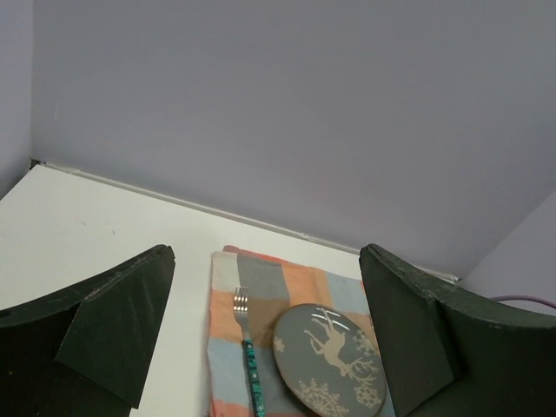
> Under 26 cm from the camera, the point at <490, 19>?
no
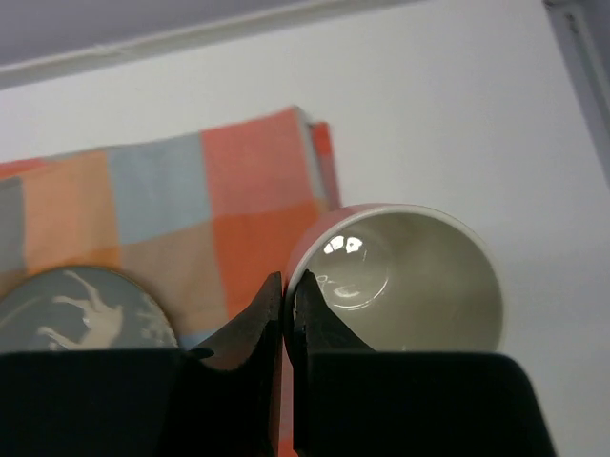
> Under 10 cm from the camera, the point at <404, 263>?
no
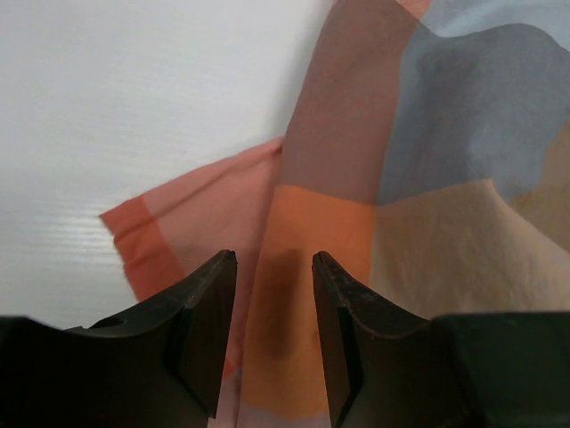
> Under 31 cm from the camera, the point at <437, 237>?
yes
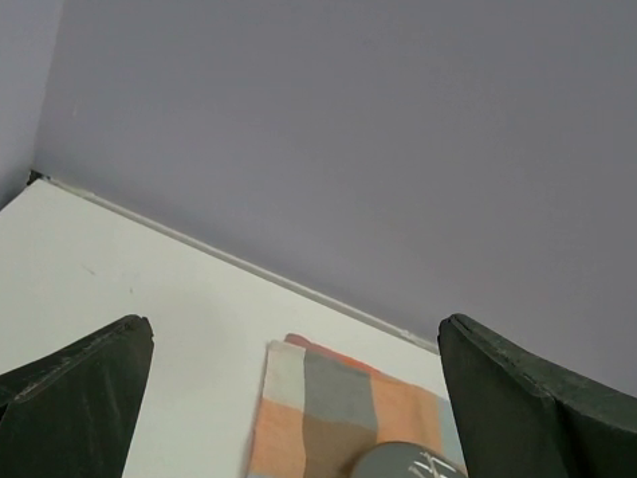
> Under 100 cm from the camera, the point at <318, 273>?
yes
